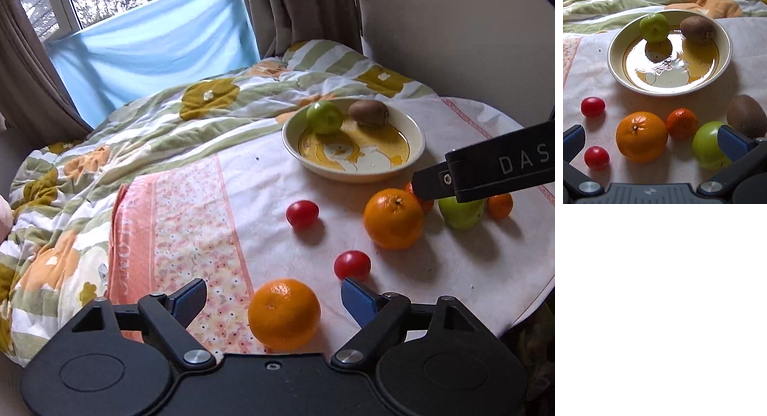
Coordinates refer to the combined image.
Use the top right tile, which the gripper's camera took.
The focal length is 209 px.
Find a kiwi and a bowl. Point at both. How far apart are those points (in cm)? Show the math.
Kiwi: pixel (698, 29), depth ~ 32.5 cm
Bowl: pixel (726, 51), depth ~ 30.6 cm
Gap in the image plane ~ 5.5 cm
Depth gap = 32.5 - 30.6 = 1.9 cm
Total distance = sqrt(gap in the image plane**2 + depth gap**2) = sqrt(5.5**2 + 1.9**2) = 5.8 cm
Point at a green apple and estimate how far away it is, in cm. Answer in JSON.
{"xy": [654, 26], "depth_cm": 34.4}
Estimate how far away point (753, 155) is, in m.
0.074
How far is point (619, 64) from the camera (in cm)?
34.3
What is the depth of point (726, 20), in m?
0.404
